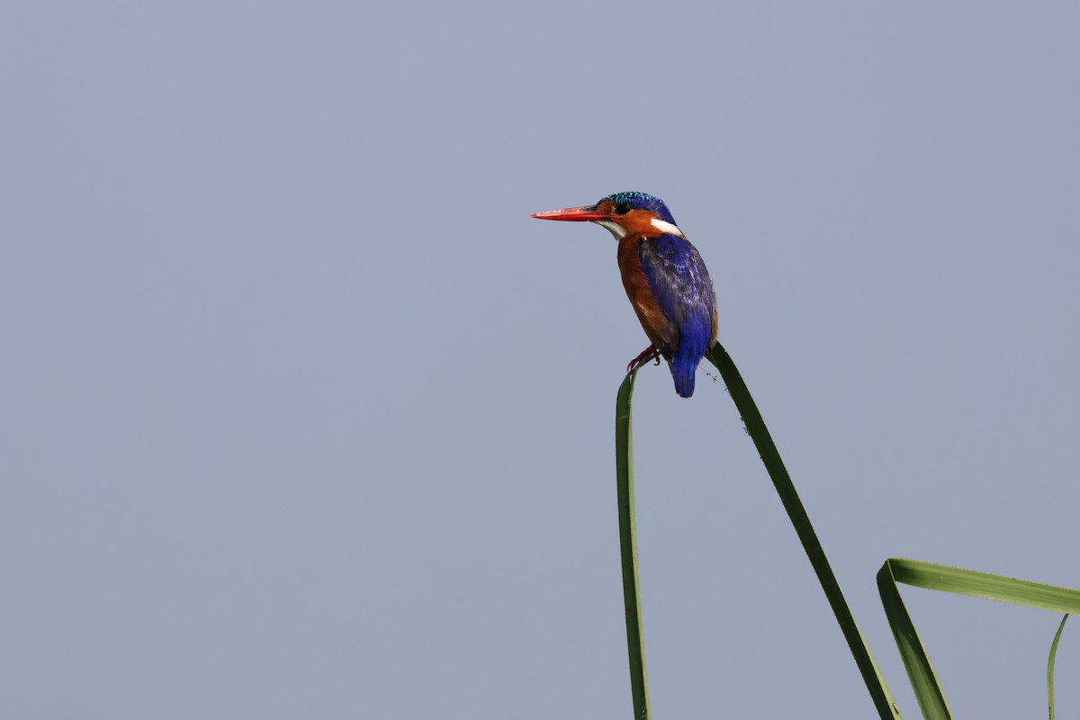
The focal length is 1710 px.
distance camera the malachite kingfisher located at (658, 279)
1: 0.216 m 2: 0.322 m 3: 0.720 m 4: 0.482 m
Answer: 3
